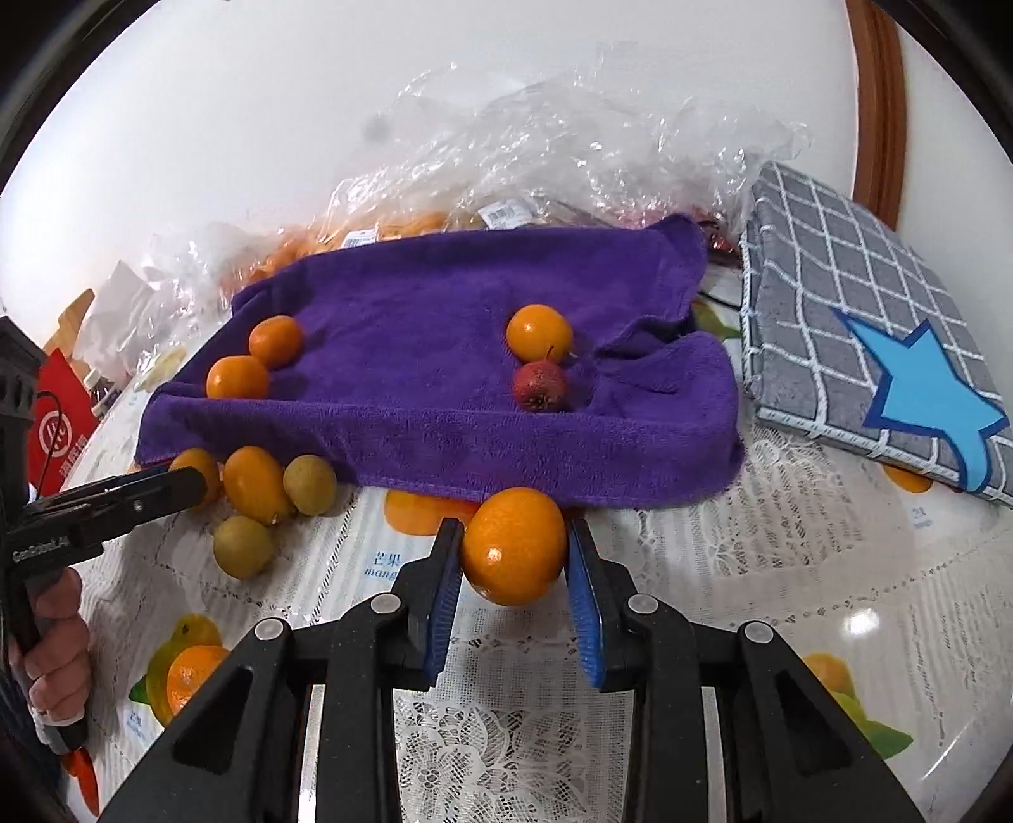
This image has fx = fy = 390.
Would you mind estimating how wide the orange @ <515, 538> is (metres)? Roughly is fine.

0.03 metres

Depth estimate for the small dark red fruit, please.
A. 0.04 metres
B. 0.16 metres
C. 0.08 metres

B

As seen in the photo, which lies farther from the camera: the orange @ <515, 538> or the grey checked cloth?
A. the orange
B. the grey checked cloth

B

